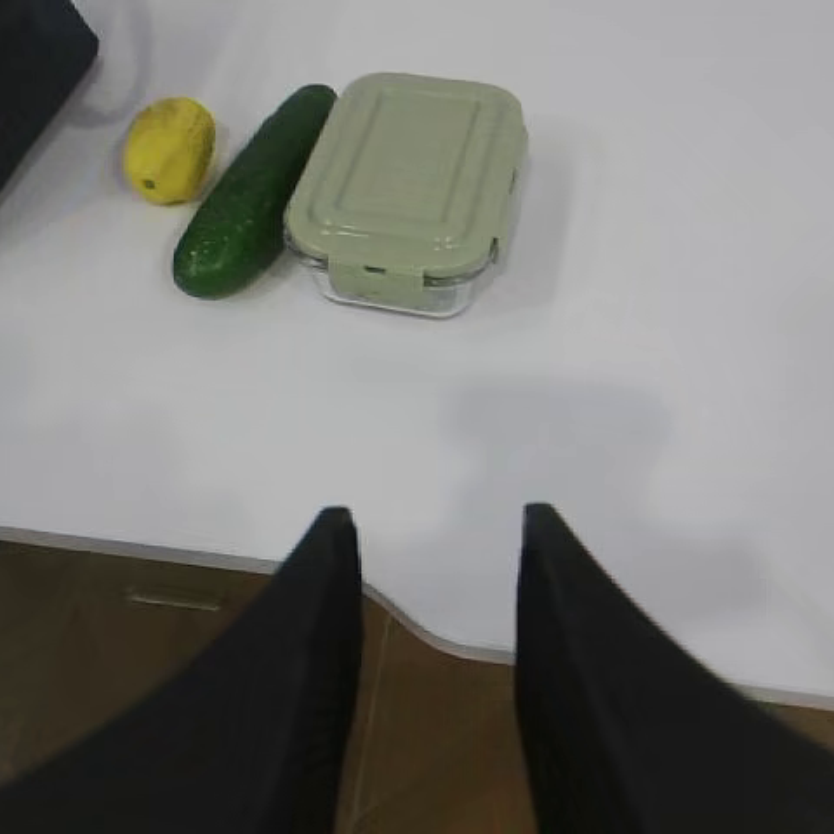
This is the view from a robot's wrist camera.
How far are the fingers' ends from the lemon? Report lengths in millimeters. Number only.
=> 405
